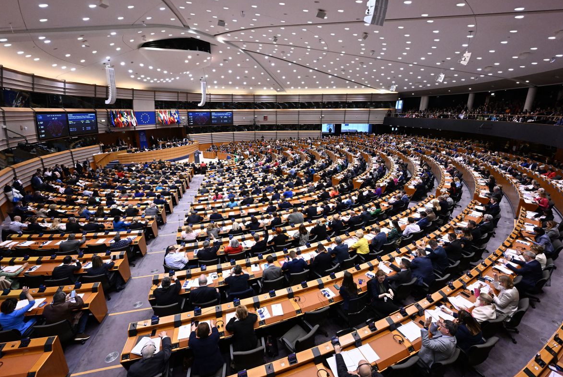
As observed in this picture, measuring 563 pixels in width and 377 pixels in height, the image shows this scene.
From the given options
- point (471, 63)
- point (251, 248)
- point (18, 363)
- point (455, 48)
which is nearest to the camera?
point (18, 363)

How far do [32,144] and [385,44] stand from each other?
22.3 metres

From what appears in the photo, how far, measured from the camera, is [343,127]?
44.3 meters

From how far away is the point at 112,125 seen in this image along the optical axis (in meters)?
26.0

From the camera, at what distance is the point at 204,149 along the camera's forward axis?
38.0m

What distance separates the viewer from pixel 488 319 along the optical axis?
485 cm

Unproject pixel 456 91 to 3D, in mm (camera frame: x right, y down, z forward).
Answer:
(19691, -10917, 30218)

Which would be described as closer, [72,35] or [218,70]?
[72,35]

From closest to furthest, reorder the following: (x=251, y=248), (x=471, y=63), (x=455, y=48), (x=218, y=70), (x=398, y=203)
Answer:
(x=251, y=248) < (x=398, y=203) < (x=455, y=48) < (x=471, y=63) < (x=218, y=70)

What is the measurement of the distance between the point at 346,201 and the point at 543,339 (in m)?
6.98

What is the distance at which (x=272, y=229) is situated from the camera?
9757 millimetres

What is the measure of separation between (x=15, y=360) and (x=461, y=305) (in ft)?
26.0

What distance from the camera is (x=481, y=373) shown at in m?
4.73

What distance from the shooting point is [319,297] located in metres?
5.59

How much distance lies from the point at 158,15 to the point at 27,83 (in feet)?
39.8

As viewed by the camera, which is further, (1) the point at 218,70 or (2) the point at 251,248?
(1) the point at 218,70

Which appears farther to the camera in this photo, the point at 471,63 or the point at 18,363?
the point at 471,63

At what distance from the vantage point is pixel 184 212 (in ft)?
45.9

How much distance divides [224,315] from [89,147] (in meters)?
24.6

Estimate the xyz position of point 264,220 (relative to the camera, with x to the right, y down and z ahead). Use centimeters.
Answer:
(-67, 123, 1027)

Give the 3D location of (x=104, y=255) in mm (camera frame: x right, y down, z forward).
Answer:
(-5177, 1963, 7657)

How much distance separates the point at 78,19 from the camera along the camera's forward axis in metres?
10.5

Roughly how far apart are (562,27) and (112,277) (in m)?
16.9
